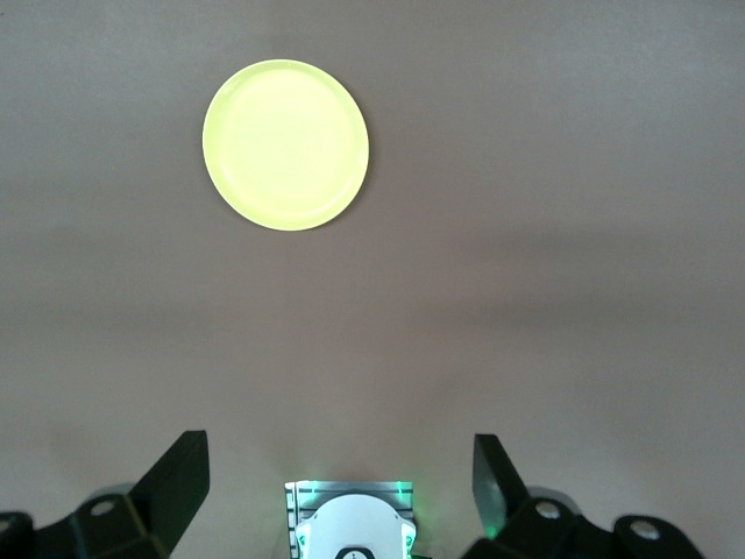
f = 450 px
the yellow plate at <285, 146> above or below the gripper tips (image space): Above.
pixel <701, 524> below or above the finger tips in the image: Below.
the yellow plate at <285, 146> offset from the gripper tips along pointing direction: 372 millimeters.
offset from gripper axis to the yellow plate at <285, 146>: 88 millimeters left, then 172 millimeters up.
